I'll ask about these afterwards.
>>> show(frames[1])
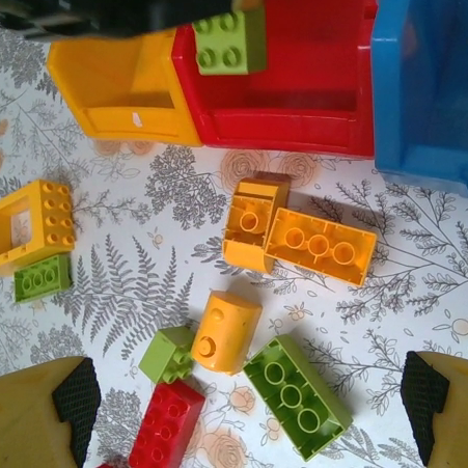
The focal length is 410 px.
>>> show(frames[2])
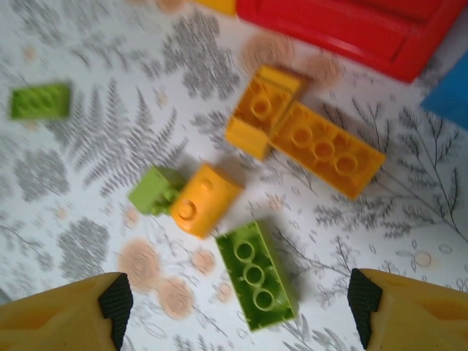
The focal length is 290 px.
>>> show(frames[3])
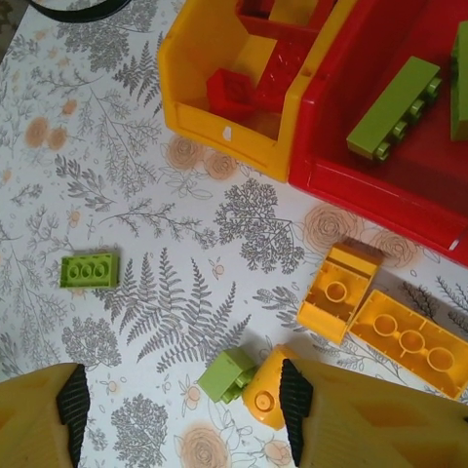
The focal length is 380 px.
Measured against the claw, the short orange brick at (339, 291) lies right.
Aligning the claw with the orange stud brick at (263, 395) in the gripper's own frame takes 54 millimetres right and 125 millimetres down.
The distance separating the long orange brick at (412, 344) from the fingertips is 188 millimetres.
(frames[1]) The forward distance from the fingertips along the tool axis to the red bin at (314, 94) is 219 millimetres.
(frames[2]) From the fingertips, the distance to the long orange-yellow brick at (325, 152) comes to 111 millimetres.
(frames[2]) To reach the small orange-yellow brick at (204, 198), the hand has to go left.
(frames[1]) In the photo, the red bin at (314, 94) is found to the right of the gripper.
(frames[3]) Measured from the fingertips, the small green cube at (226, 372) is 178 millimetres away.
